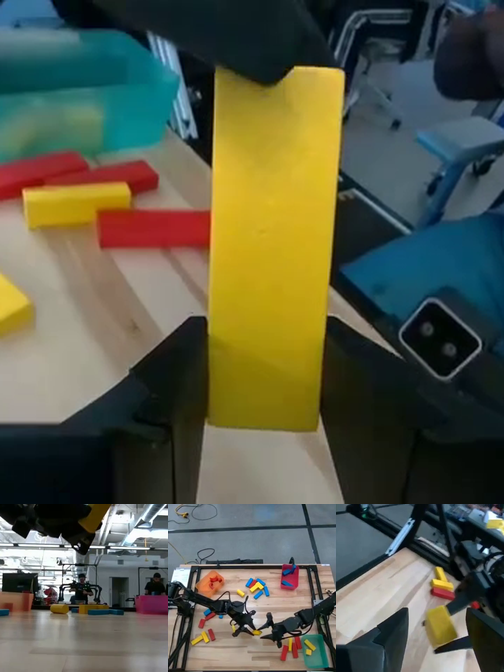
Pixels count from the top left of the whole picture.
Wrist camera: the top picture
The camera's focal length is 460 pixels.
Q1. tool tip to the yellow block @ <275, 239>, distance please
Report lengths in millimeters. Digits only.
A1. 31

